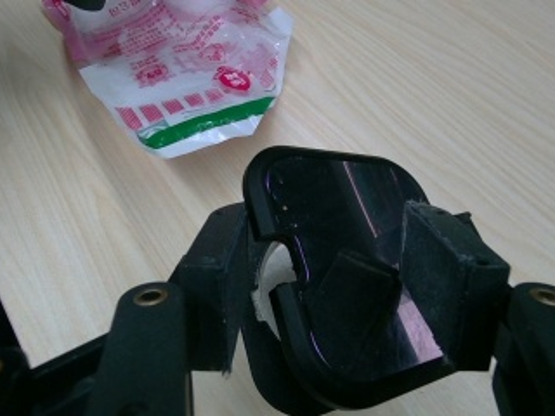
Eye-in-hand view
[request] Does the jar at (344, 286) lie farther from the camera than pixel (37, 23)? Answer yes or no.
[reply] no
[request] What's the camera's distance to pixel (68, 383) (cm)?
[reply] In camera coordinates, pixel (68, 383) has a depth of 6.3 centimetres.
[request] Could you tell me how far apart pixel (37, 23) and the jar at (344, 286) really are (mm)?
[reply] A string stretched from pixel (37, 23) to the jar at (344, 286) would measure 340 millimetres.
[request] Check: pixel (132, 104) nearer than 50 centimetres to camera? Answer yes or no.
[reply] yes
